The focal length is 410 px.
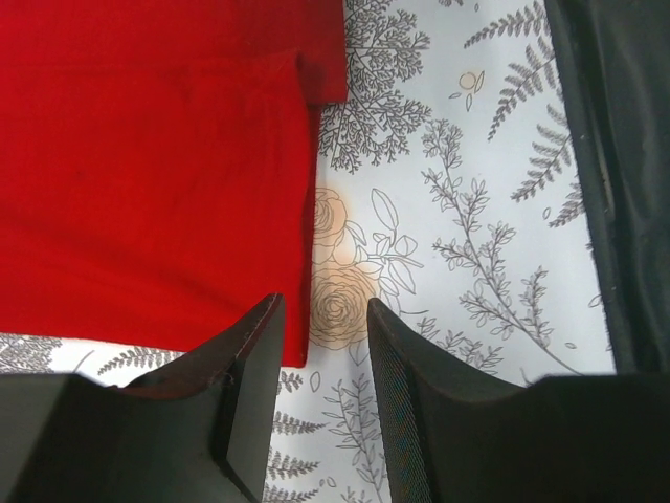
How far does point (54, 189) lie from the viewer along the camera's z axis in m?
0.20

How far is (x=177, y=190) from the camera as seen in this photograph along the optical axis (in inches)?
7.50

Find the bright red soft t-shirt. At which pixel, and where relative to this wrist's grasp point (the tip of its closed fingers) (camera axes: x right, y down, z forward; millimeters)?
[158,178], offset (-77, -54, 42)

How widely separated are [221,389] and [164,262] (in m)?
0.14

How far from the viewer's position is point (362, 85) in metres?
0.19

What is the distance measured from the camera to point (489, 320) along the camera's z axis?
0.588 ft

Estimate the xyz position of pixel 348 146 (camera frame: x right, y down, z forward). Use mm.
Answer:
(10, -50, 187)

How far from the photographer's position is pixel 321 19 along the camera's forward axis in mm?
186

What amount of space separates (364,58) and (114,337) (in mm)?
176

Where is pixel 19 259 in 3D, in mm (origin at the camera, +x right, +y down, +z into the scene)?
(-149, 2, 197)

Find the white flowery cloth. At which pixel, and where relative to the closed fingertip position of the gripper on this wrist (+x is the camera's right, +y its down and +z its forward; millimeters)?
(471, 210), offset (65, -38, 32)

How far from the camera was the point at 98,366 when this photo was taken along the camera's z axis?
0.20 m

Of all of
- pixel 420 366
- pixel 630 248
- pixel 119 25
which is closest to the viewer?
pixel 420 366

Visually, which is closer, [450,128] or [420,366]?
[420,366]

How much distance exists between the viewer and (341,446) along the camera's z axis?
0.18 meters

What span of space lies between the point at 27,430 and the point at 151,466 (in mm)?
22

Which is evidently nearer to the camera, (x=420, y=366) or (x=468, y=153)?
(x=420, y=366)

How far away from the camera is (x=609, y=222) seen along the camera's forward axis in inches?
6.89

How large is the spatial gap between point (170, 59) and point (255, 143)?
59 millimetres
